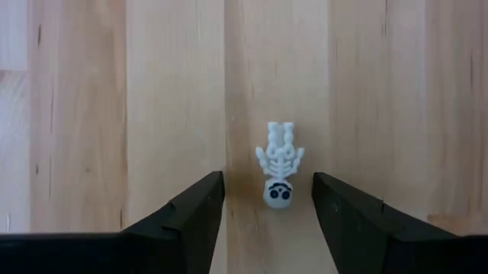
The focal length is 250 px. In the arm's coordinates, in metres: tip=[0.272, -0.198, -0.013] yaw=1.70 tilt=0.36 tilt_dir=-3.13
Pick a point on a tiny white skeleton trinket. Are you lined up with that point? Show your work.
Tiny white skeleton trinket: at (279, 167)
Where the gripper would land: (269, 182)
Gap right in the picture ≈ 0.003 m
Gap up in the picture ≈ 0.008 m
Picture right, in the arm's axes = (cos(yaw), sin(yaw)) = (cos(1.70), sin(1.70)) = (-0.129, 0.992)
Picture up, in the arm's axes = (-sin(yaw), cos(yaw)) = (-0.992, -0.129)
Move = gap right × picture right + gap up × picture up = 0.003 × (-0.129, 0.992) + 0.008 × (-0.992, -0.129) = (-0.008, 0.002) m
Target = tip + move = (0.272, -0.198) + (-0.008, 0.002) = (0.264, -0.196) m
Distance to move = √((-0.008)² + 0.002²) = 0.008 m
Lined up (within 0.02 m)? 0.008 < 0.02, so yes
